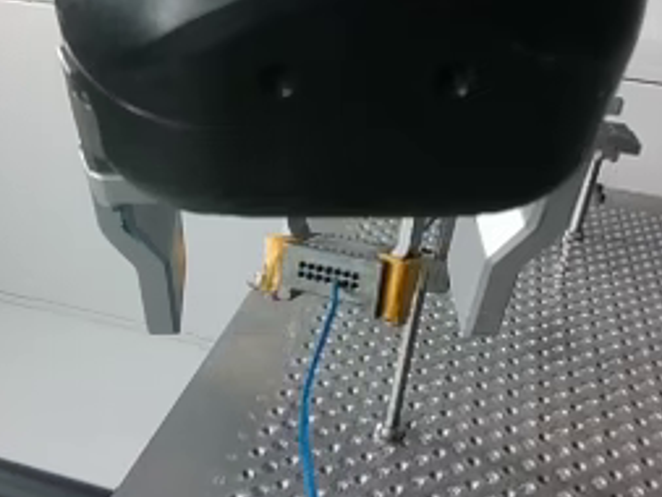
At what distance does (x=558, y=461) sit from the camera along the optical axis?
0.488 metres

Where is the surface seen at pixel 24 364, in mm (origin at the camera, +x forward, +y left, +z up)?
(1639, 649, -247)

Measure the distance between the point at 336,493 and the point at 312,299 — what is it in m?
0.213

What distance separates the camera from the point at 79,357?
1.688 m

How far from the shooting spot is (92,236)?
1705 millimetres

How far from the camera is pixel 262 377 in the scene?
0.525 metres

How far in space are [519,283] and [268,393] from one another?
0.916ft

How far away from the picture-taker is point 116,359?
5.571ft

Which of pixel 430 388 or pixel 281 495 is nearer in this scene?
pixel 281 495

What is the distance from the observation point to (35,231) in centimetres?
173.4

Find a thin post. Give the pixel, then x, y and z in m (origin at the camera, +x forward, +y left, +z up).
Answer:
(401, 367), at (0.470, -0.041, -0.070)

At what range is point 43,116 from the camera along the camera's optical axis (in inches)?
62.97

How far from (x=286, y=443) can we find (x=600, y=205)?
0.545 metres

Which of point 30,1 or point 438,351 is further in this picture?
point 30,1

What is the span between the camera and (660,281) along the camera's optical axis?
73.0 cm

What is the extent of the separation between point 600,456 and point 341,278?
25.6cm

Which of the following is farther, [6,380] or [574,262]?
[6,380]

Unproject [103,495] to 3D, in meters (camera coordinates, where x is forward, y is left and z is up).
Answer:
(0.452, 0.132, -0.144)
